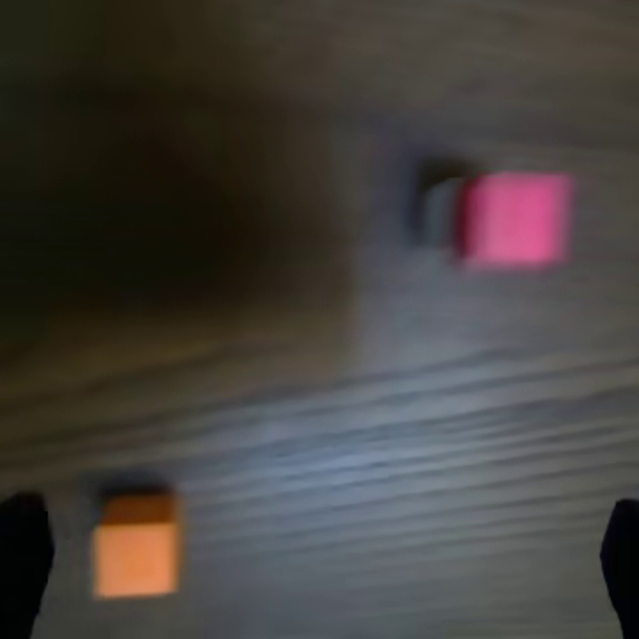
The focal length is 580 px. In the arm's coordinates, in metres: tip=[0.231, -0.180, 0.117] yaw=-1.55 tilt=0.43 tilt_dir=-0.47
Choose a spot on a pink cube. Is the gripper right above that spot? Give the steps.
Pink cube: at (515, 217)
Spot straight below the gripper: (270, 384)
Error right in the image ≈ 0.074 m
Error up in the image ≈ 0.061 m
Image right, in the arm's axes = (cos(yaw), sin(yaw)) = (cos(-1.55), sin(-1.55)) = (0.021, -1.000)
Image up, in the arm's axes = (-sin(yaw), cos(yaw)) = (1.000, 0.021)
Move = error right × image right + error up × image up = 0.074 × (0.021, -1.000) + 0.061 × (1.000, 0.021) = (0.063, -0.073) m
Target = tip + move = (0.231, -0.180) + (0.063, -0.073) = (0.294, -0.253) m
Length of the move = √(0.063² + (-0.073)²) = 0.096 m
Lined up (within 0.02 m)? 0.096 ≥ 0.02, so no
